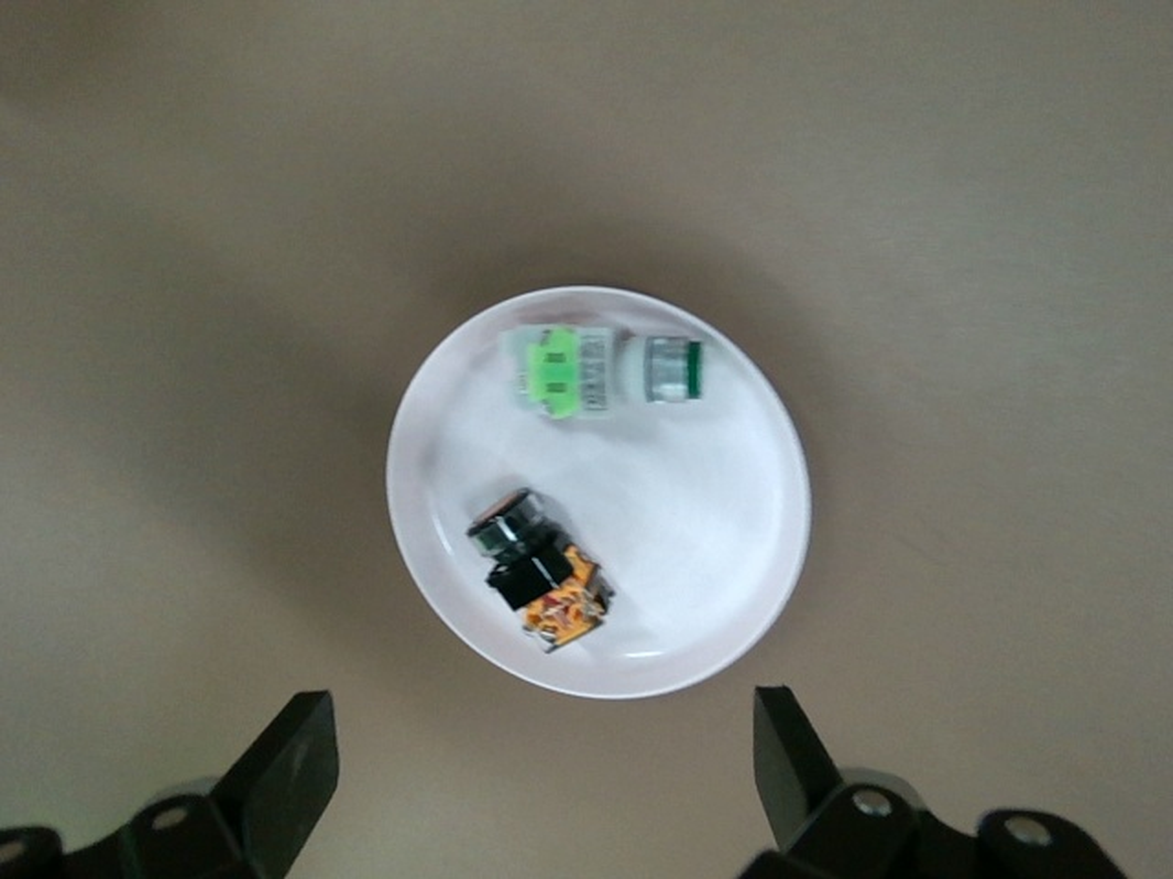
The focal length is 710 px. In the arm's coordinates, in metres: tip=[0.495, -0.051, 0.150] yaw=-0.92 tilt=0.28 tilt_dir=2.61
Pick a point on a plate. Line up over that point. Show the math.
Plate: at (686, 495)
Spot straight below the gripper: (654, 501)
Offset right in the picture ≈ 0.014 m
Offset up in the picture ≈ 0.004 m
Picture right, in the arm's axes = (cos(yaw), sin(yaw)) = (cos(-0.92), sin(-0.92)) = (0.606, -0.796)
Picture up, in the arm's axes = (-sin(yaw), cos(yaw)) = (0.796, 0.606)
Move = offset right × picture right + offset up × picture up = 0.014 × (0.606, -0.796) + 0.004 × (0.796, 0.606) = (0.012, -0.009) m
Goal = tip + move = (0.495, -0.051) + (0.012, -0.009) = (0.507, -0.060) m
Length of the move = √(0.012² + (-0.009)²) = 0.015 m
Lined up already (within 0.02 m)? 0.015 < 0.02, so yes
